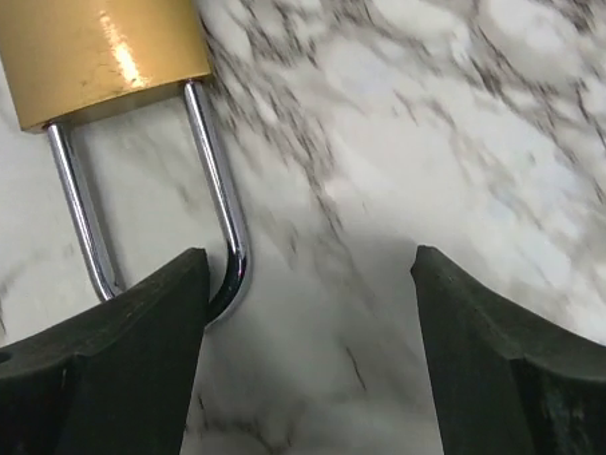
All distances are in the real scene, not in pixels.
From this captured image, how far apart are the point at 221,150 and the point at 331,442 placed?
0.298 feet

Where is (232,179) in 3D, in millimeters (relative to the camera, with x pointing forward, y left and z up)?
(160, 21, 14)

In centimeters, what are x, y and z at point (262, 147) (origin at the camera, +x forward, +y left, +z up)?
(15.9, 1.2, 2.4)

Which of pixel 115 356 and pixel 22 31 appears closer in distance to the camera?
pixel 115 356

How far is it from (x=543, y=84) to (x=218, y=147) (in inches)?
3.96

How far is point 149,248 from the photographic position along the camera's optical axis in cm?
16.0

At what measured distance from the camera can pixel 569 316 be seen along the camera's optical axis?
0.150 meters

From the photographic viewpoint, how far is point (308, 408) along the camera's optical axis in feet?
0.507

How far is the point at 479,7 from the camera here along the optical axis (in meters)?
0.156

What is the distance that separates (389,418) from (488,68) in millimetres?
108

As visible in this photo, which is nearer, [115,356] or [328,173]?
[115,356]

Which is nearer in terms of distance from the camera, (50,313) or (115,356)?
(115,356)

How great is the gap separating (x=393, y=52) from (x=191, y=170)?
0.235 ft

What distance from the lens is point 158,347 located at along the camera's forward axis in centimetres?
10.9

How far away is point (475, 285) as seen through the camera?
110mm

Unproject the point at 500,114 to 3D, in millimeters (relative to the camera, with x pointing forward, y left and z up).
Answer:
(154, -60, 34)

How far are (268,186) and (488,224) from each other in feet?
0.219

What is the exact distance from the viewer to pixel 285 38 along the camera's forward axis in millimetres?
160

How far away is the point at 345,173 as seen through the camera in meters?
0.157

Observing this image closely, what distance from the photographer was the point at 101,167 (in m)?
0.163

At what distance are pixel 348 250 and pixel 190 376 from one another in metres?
0.056
